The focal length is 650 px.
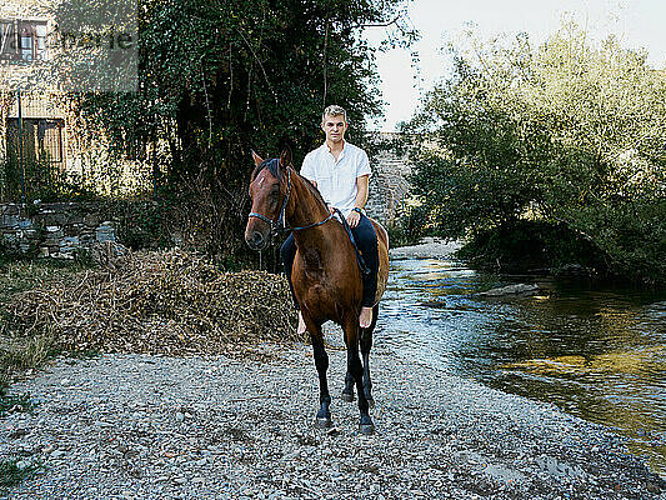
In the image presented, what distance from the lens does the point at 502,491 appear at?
179 inches

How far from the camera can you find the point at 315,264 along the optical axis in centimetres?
536

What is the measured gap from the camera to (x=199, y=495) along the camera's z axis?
434 centimetres

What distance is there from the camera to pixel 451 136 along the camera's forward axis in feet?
74.0

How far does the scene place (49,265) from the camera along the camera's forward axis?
507 inches

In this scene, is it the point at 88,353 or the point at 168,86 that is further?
the point at 168,86

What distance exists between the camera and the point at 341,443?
5.43 m

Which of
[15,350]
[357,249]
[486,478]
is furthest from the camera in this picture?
[15,350]

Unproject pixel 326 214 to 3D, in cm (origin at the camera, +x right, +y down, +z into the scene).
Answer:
(-5, -30, 546)

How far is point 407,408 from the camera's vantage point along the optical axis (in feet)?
21.6

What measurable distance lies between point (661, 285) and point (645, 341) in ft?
24.1

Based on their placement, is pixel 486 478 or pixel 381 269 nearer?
pixel 486 478

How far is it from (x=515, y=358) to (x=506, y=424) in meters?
3.93

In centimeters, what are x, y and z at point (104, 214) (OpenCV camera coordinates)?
(-501, -78, 1414)

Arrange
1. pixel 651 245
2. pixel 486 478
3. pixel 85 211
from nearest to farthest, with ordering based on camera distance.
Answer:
pixel 486 478 → pixel 85 211 → pixel 651 245

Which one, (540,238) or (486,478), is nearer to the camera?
(486,478)

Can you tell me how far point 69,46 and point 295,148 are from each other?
190 inches

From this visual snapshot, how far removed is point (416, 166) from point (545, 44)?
6.19 m

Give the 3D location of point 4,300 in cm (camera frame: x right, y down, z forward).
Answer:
(-484, 75, 949)

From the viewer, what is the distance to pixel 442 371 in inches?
351

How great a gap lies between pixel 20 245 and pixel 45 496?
10822mm

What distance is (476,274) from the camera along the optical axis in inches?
870

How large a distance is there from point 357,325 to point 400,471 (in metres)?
1.29
